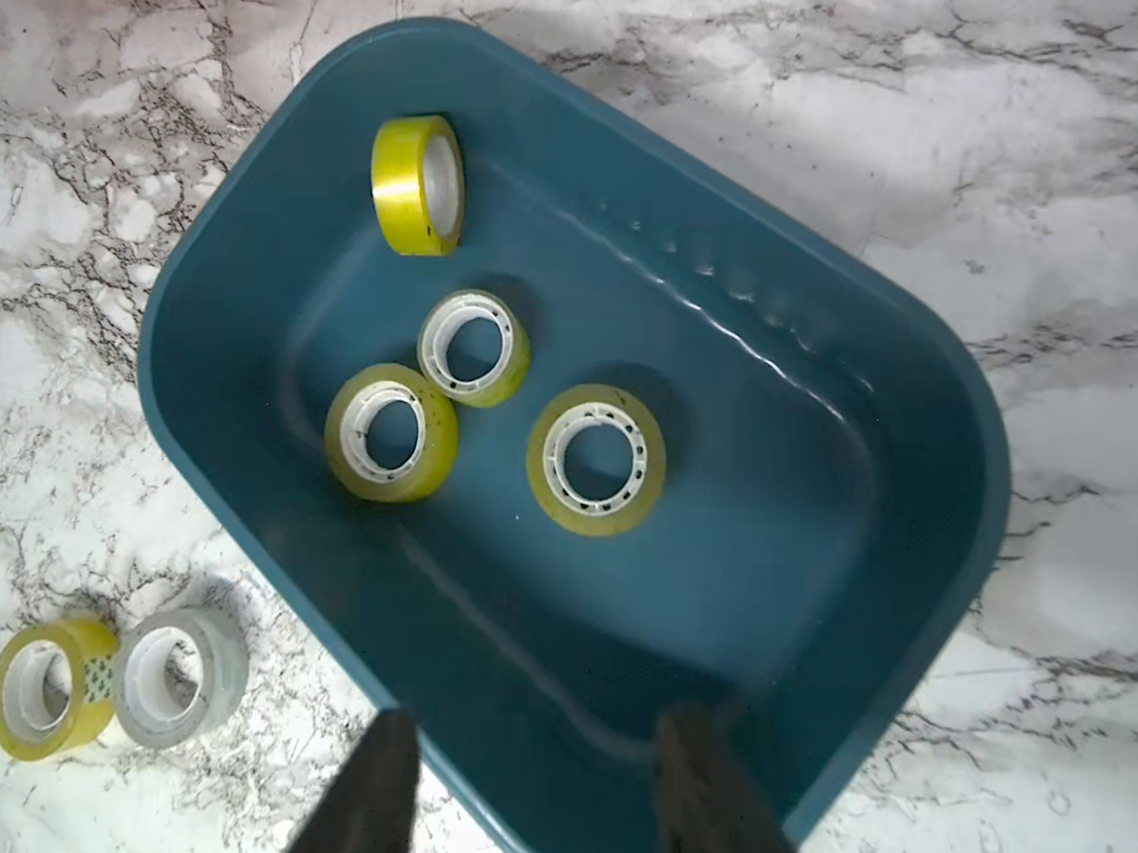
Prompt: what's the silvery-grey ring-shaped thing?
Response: it's a roll of tape.

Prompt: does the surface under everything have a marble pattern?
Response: yes, it does

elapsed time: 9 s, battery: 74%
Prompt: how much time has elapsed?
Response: 9 seconds have elapsed.

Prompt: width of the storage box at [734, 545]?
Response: 16.5 cm

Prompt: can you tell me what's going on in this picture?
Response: a gripper is over a dark teal plastic bin with four rolls of yellowish tape in it, and two more rolls sit outside on a marble-patterned surface.

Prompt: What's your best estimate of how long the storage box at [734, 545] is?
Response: 24.8 cm

